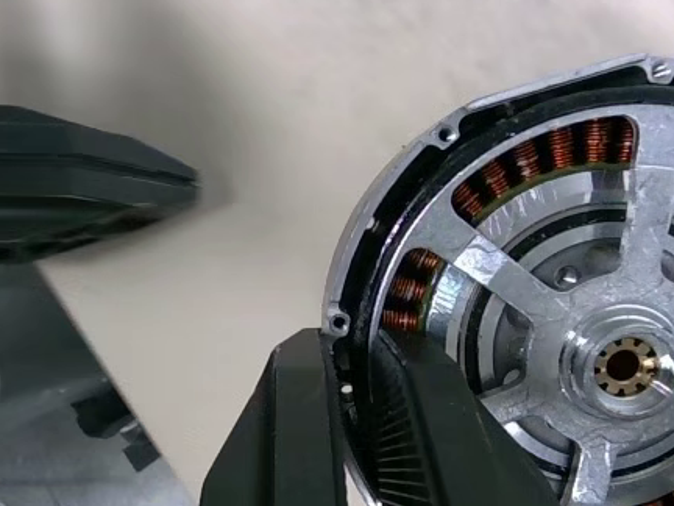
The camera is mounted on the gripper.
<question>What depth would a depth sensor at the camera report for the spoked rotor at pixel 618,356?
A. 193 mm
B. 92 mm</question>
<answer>B.</answer>
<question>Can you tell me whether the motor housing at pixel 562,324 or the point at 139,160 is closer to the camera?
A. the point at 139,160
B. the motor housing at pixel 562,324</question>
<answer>B.</answer>
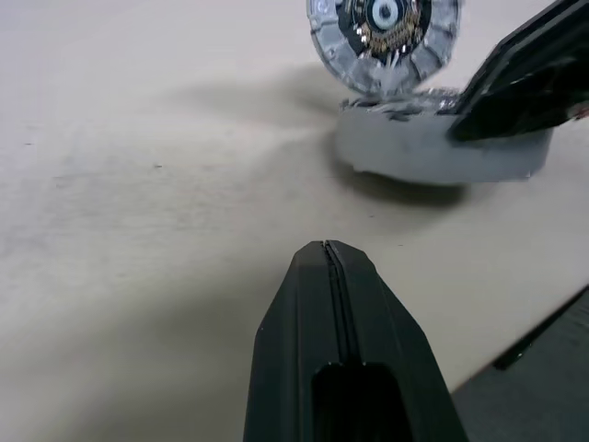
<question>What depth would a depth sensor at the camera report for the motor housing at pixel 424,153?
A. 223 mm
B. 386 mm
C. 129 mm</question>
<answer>C.</answer>
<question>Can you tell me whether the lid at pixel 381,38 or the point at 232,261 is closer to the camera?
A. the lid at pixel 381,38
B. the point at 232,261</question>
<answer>B.</answer>
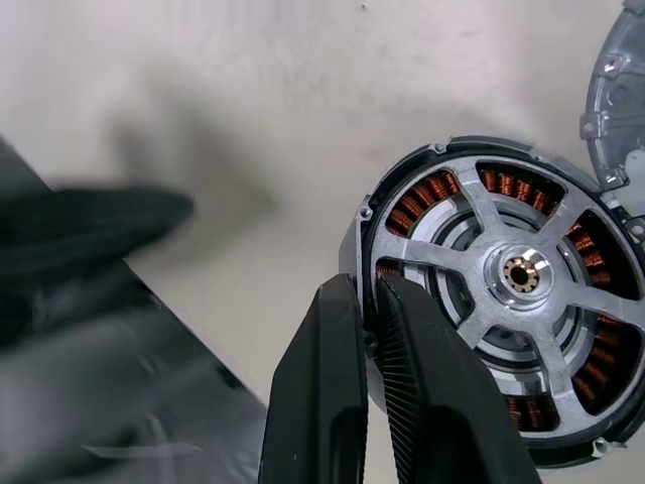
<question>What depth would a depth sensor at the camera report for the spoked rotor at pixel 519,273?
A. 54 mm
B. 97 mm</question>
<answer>B.</answer>
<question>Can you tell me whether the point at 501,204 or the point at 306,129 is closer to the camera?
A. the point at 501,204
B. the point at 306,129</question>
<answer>A.</answer>
